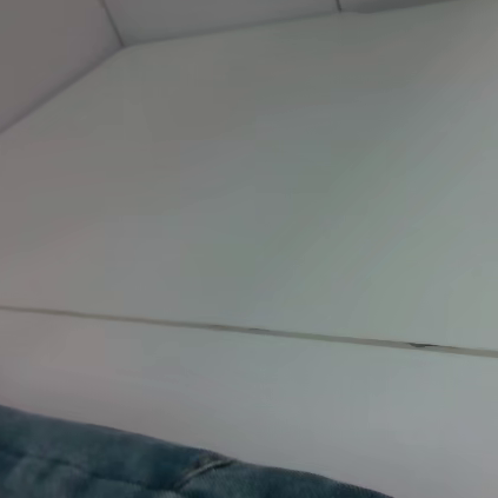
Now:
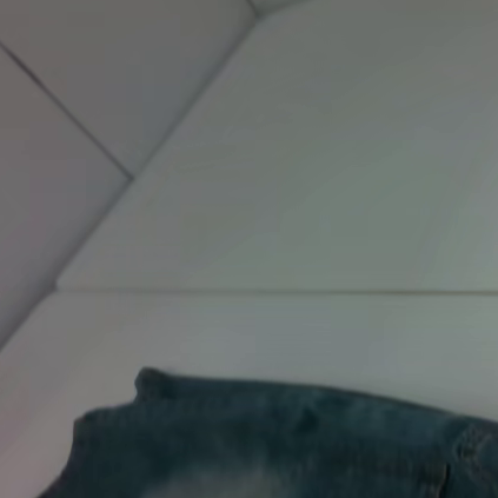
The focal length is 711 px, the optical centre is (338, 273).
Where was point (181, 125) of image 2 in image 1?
[15, 135]
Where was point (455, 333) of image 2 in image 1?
[279, 376]
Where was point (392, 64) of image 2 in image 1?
[262, 110]
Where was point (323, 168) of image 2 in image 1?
[164, 194]
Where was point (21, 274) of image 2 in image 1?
out of view
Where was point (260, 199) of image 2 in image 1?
[84, 215]
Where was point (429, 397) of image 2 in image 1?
[234, 445]
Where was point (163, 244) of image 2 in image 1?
out of view
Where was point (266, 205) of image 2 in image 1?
[89, 222]
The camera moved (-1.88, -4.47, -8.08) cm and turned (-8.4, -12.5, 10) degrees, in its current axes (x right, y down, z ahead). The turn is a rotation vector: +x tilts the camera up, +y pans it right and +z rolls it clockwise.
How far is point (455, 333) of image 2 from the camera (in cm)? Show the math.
Match in image 1: (279, 376)
Lens distortion: small
Corrected for the turn = (279, 376) rotated by (8.4, 12.5, -10) degrees = (444, 267)
Disparity in y = 267 − 333 = -66 px
Pixels from centre = 267 − 273 = -6 px
Depth = (focal length × move down − pixels from centre × move ahead) / disparity = (711 × (-4.47) − (-6) × (-8.08)) / (-66) = (-3178.17 − 48.48) / (-66) = -3226.65 / (-66) = 48.9 cm
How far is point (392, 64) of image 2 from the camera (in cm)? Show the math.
Match in image 1: (262, 110)
Lens distortion: small
Corrected for the turn = (262, 110) rotated by (8.4, 12.5, -10) degrees = (380, 0)
Disparity in y = 0 − 64 = -64 px
Pixels from centre = 0 − 273 = -273 px
Depth = (focal length × move down − pixels from centre × move ahead) / disparity = (711 × (-4.47) − (-273) × (-8.08)) / (-64) = (-3178.17 − 2205.84) / (-64) = -5384.01 / (-64) = 84.1 cm
